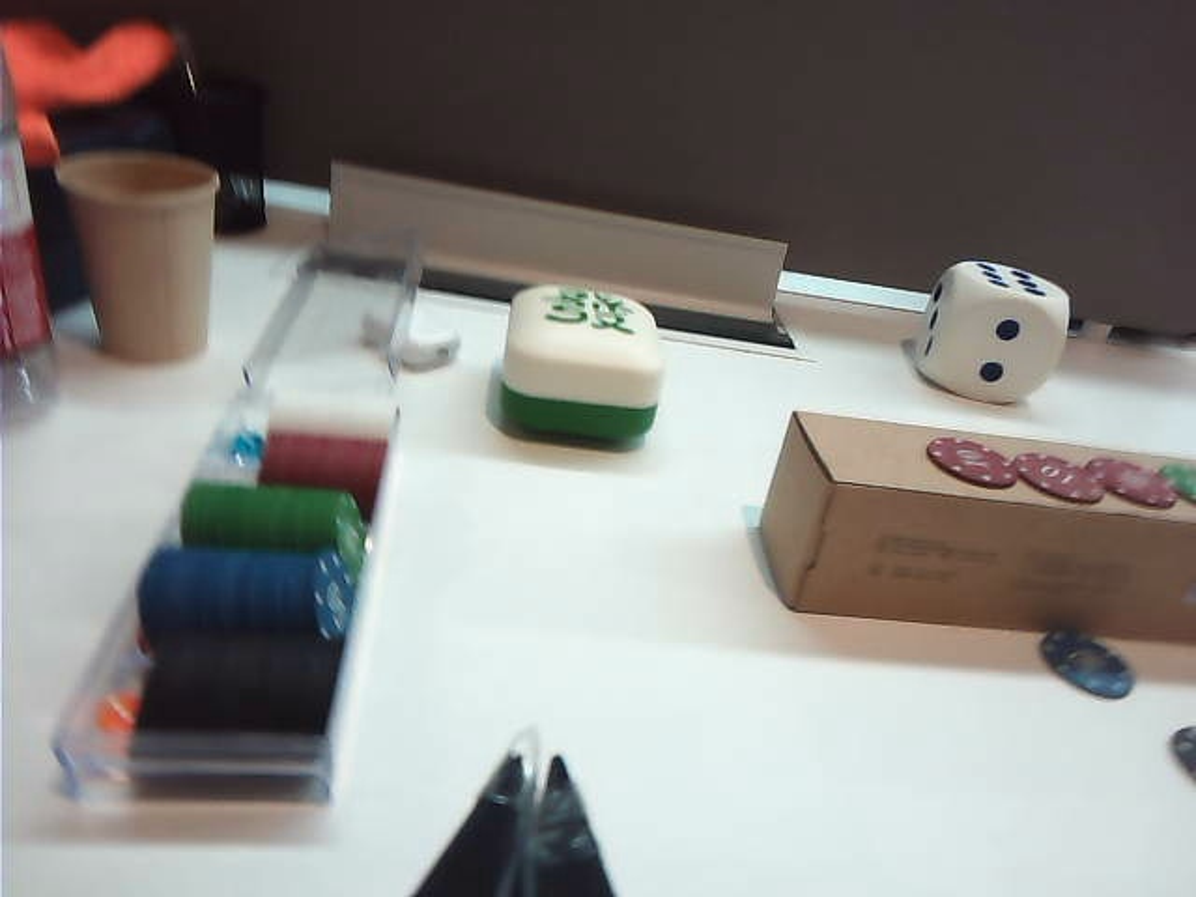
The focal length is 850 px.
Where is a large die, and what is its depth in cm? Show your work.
Position in the image: (995, 318)
Edges: (971, 396), (1013, 270)
Size in pixels = √((1013 − 971)² + (396 − 270)²) = 133 px
Actual size ≈ 9.6 cm
Distance from the camera = focal length × actual size ÷ size in pixels = 850 × 9.6 ÷ 133 = 61.4 cm
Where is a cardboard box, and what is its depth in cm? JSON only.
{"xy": [873, 533], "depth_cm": 35.7}
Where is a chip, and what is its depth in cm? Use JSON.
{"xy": [1081, 662], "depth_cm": 37.4}
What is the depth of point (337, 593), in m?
0.295
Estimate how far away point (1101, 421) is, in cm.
62.8
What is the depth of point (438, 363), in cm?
52.9
